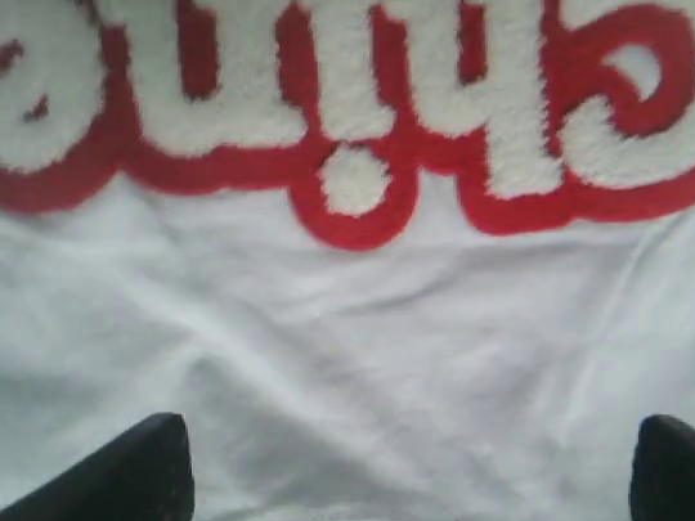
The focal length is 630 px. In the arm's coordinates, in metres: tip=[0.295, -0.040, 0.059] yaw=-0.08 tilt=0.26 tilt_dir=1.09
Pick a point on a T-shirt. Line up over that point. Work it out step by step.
T-shirt: at (413, 245)
Spot straight below the gripper: (377, 357)
Gap right in the picture ≈ 0.010 m
Gap up in the picture ≈ 0.035 m
Picture right, in the arm's axes = (cos(yaw), sin(yaw)) = (cos(-0.08), sin(-0.08)) = (0.997, -0.080)
Picture up, in the arm's axes = (-sin(yaw), cos(yaw)) = (0.080, 0.997)
Move = gap right × picture right + gap up × picture up = 0.010 × (0.997, -0.080) + 0.035 × (0.080, 0.997) = (0.013, 0.034) m
Goal = tip + move = (0.295, -0.040) + (0.013, 0.034) = (0.308, -0.006) m
Length of the move = √(0.013² + 0.034²) = 0.036 m
Already lined up (within 0.02 m)? 0.036 ≥ 0.02, so no
